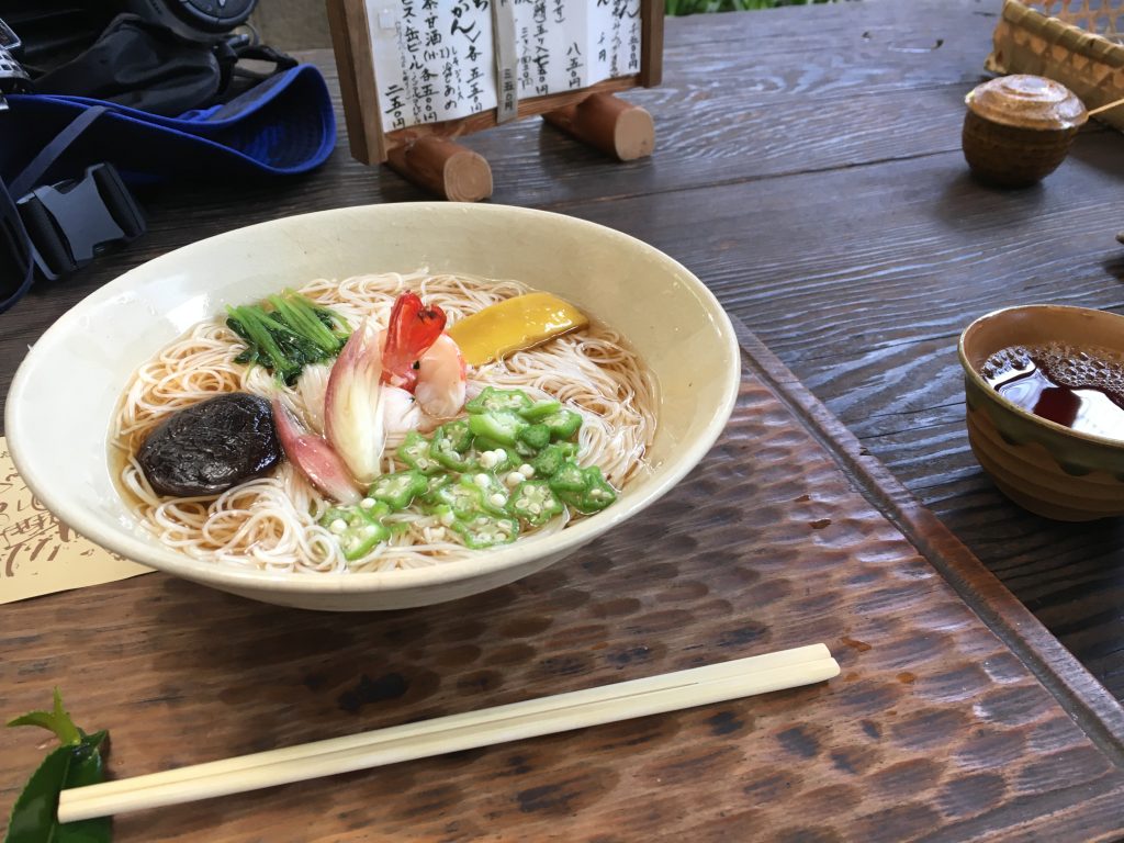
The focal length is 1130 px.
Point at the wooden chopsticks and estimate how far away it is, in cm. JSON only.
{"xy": [452, 734], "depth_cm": 29.7}
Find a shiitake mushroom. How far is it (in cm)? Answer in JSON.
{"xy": [211, 447], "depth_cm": 34.8}
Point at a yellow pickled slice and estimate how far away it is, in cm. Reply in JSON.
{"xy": [515, 326], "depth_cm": 40.2}
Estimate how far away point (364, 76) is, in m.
0.525
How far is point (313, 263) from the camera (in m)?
0.411
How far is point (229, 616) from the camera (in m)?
0.331
